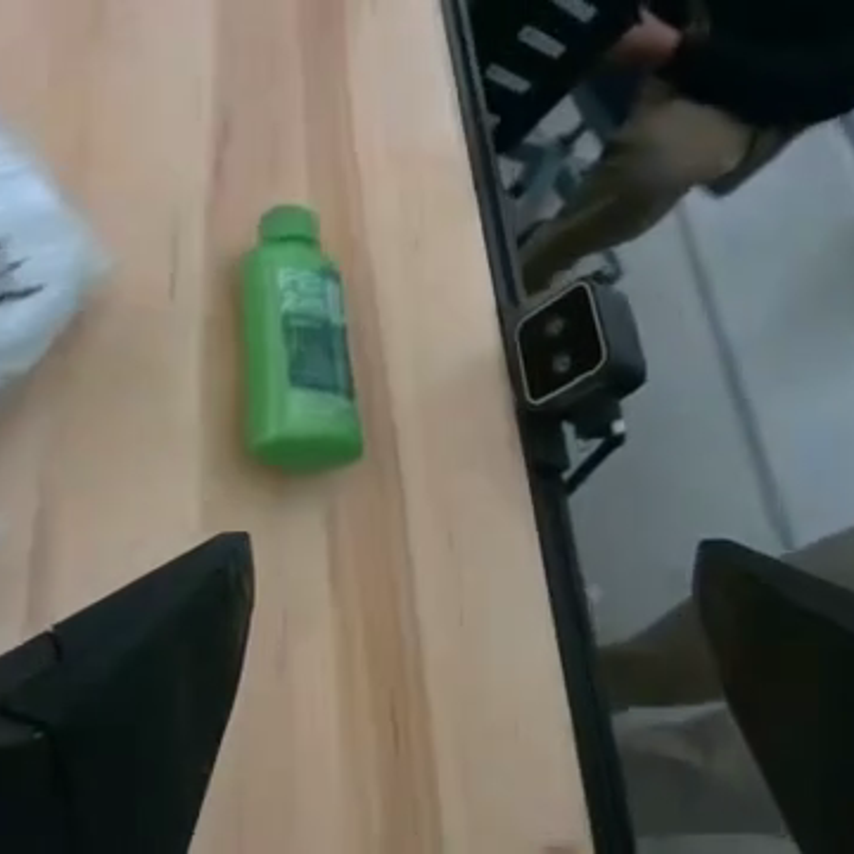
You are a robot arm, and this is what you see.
Suppose you drive the end effector forward by 0.086 meters. Would you still come up short of the bottle seen at [300, 335]? Reply YES or NO. YES
Left or right: which way must the jaws travel to line up with the bottle seen at [300, 335]? left
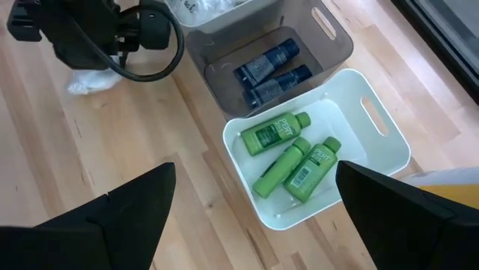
Suppose you drive the end effector forward by 0.1 meters. Would you still come up short of the white tray seen at [389, 139]? Reply YES or NO. YES
Left or right: which way must the jaws travel to line up with the white tray seen at [389, 139]? right
